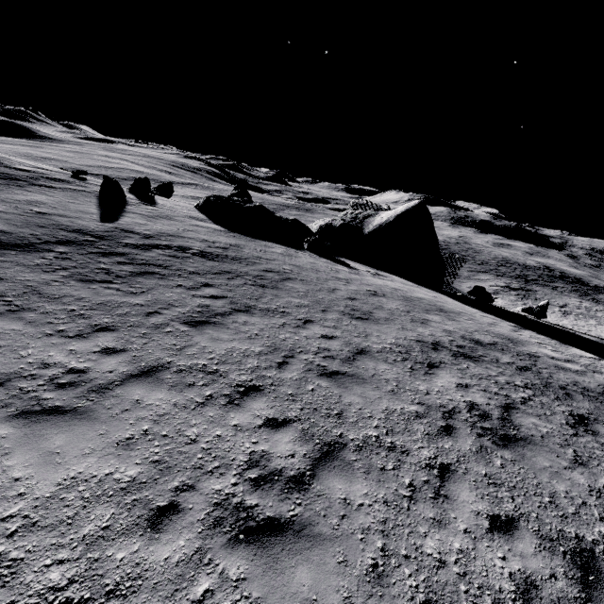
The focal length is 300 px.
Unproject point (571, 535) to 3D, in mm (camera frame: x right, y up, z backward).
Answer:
(4468, -3873, -5008)

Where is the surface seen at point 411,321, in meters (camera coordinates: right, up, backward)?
(4.47, -0.79, -12.39)

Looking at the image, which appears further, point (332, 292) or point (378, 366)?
point (332, 292)

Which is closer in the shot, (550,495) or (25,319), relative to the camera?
(550,495)

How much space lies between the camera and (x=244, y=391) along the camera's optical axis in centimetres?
657

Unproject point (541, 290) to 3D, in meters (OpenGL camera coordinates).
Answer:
(41.19, 2.03, -52.00)

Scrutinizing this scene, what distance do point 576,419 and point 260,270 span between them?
12071 millimetres

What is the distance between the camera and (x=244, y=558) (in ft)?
12.4

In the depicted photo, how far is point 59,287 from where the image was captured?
8938 mm

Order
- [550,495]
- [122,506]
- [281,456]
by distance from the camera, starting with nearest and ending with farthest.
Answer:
[122,506] → [281,456] → [550,495]

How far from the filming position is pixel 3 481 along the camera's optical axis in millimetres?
4004

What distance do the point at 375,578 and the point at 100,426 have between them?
4724mm

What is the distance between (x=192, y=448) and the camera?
199 inches

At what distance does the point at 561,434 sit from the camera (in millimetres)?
7496

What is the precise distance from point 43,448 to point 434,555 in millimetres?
5922

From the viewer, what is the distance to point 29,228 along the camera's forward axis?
12.6 m

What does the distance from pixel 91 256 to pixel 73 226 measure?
153 inches

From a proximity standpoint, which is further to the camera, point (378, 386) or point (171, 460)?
point (378, 386)

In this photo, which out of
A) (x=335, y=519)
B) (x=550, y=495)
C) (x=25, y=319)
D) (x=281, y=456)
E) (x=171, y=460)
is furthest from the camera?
(x=25, y=319)

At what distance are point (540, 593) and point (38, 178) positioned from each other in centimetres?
2955

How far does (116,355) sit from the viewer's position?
677cm

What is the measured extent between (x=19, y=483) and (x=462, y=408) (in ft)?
28.3

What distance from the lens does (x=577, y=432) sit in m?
7.72
